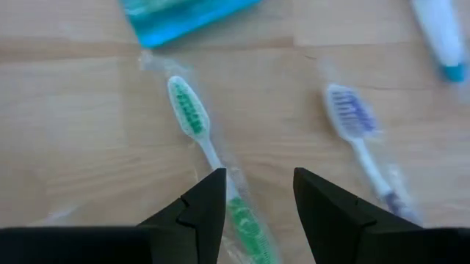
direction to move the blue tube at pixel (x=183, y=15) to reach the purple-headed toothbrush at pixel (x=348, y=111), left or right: right
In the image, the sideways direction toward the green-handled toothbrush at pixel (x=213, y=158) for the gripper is left.
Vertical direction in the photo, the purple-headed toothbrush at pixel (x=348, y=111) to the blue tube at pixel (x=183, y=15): up.
